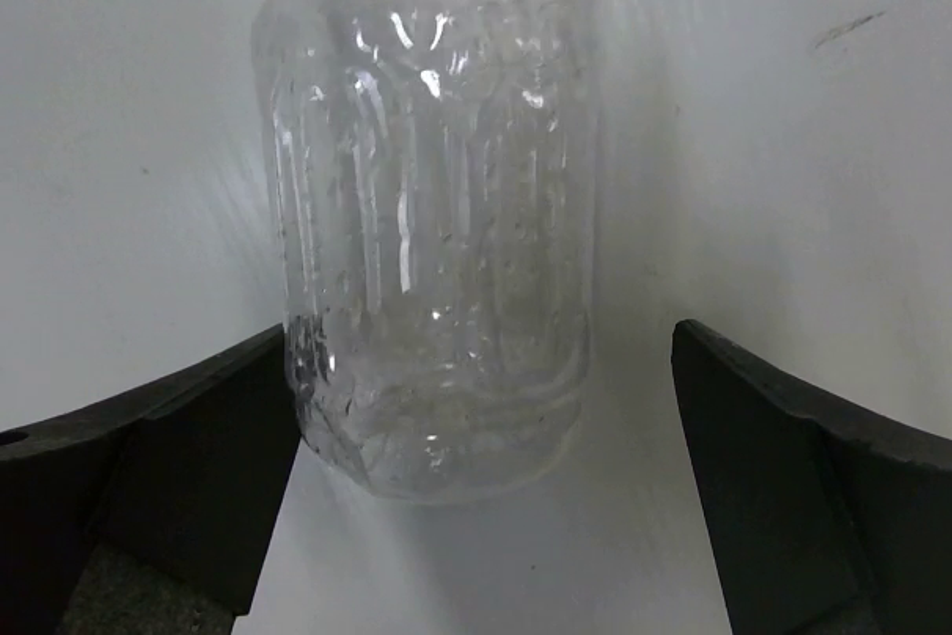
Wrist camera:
pointing line of jaws within 30 mm of the bottle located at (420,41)
(Y/N)
N
Question for the scene: gripper goes 100 mm ahead in its facing direction — is the bottle still beyond it? (Y/N)
N
